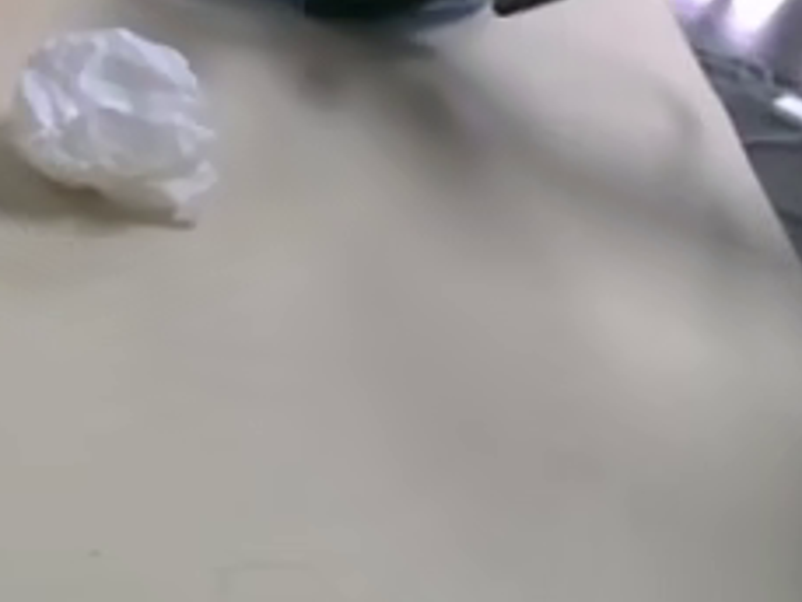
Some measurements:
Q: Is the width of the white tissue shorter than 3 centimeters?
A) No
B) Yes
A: A)
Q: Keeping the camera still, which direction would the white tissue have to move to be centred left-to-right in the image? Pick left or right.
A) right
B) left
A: A)
